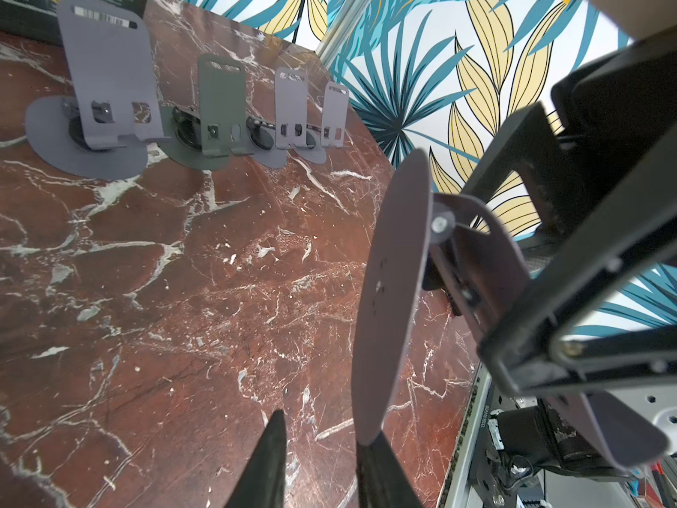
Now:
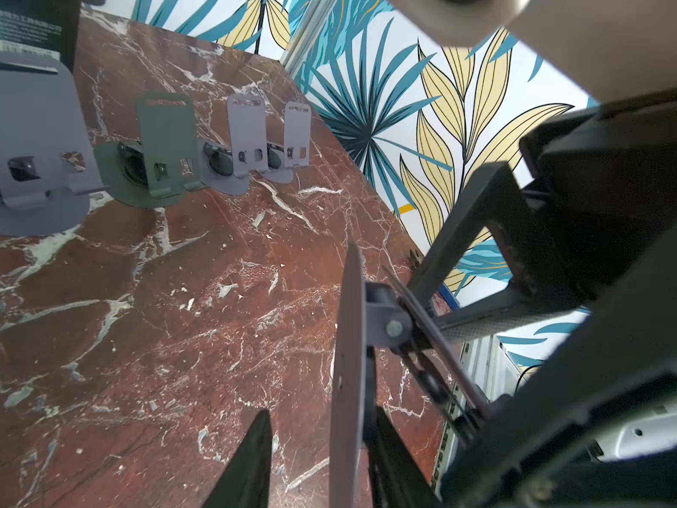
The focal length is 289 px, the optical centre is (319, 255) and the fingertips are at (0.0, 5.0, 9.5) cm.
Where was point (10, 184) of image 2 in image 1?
[91, 124]
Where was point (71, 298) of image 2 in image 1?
[131, 237]
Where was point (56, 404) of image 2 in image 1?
[118, 325]
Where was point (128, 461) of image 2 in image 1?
[178, 385]
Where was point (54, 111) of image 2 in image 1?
[132, 63]
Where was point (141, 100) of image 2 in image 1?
[201, 64]
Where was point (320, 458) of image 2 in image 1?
[347, 417]
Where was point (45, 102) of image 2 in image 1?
[126, 53]
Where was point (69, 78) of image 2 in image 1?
[146, 33]
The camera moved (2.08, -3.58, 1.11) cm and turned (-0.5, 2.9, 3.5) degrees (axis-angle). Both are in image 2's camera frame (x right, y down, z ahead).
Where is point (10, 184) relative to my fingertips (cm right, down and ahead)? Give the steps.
In image 1: (91, 124)
Lens distortion: small, but non-square pixels can throw off triangulation
Estimated depth ≈ 18.4 cm
Right of the camera ≈ -19.8 cm
Down from the camera ≈ -4.3 cm
From the fingertips = (right, down, depth) - fingertips = (-19.8, -4.3, 18.4) - (0.0, 5.0, 9.5) = (-19.8, -9.3, 8.9) cm
Between the fingers? no
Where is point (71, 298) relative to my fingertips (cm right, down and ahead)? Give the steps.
In image 1: (131, 237)
Lens distortion: small, but non-square pixels can throw off triangulation
Estimated depth ≈ 21.5 cm
Right of the camera ≈ -18.6 cm
Down from the camera ≈ 3.0 cm
From the fingertips = (right, down, depth) - fingertips = (-18.6, 3.0, 21.5) - (0.0, 5.0, 9.5) = (-18.6, -2.0, 12.0) cm
Between the fingers? no
